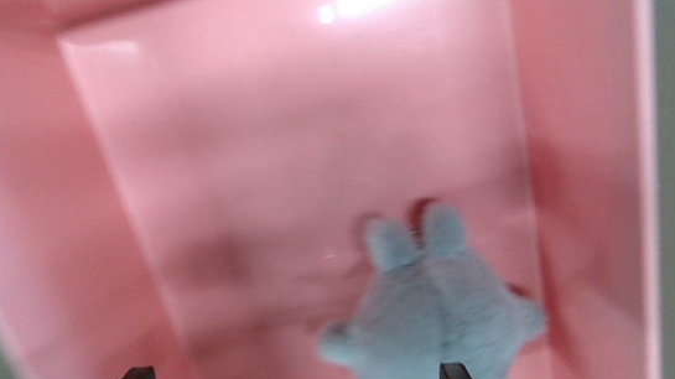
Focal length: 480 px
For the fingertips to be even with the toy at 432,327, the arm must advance 6.3 centimeters.
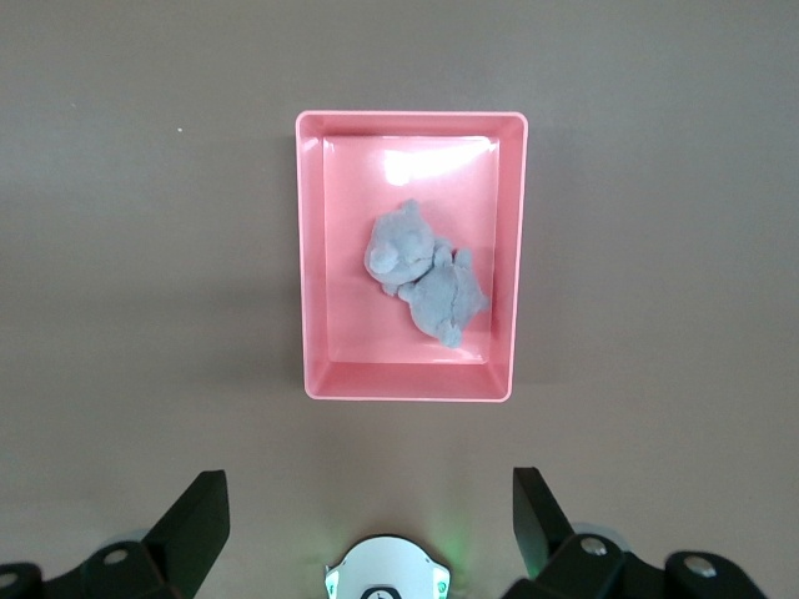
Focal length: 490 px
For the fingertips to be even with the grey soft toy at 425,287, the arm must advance 42.8 centimeters.
